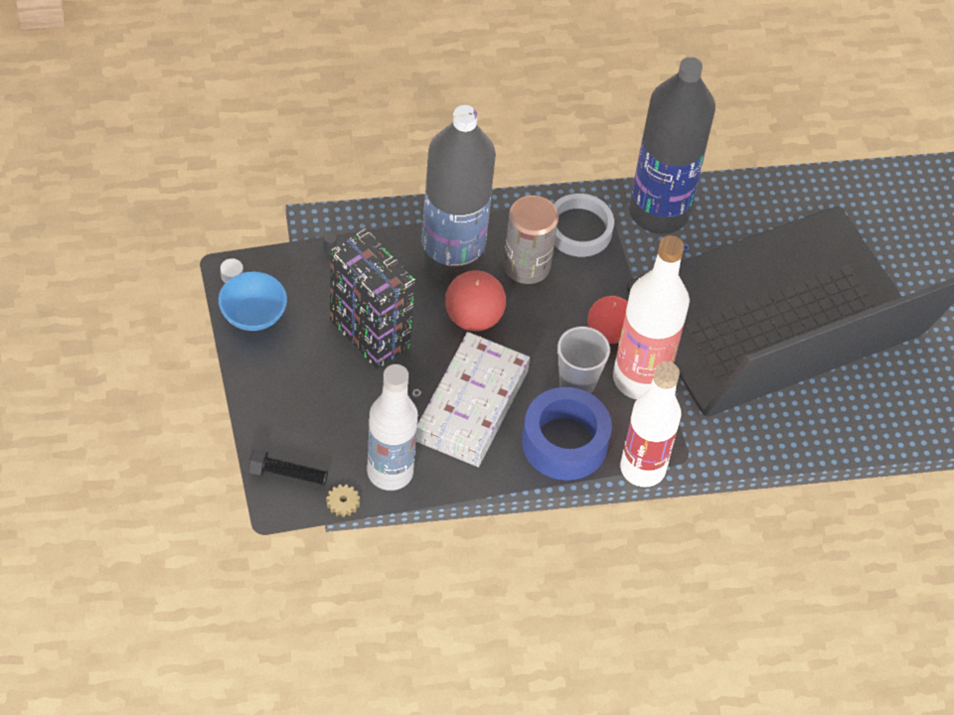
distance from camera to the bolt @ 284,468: 2.84 meters
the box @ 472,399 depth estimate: 2.89 meters
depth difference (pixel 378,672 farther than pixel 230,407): 0.59 meters
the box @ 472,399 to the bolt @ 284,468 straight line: 0.26 meters
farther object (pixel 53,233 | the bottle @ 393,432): pixel 53,233
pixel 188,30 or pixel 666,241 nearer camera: pixel 666,241
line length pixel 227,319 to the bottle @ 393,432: 0.34 meters
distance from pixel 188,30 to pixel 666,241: 1.73 meters
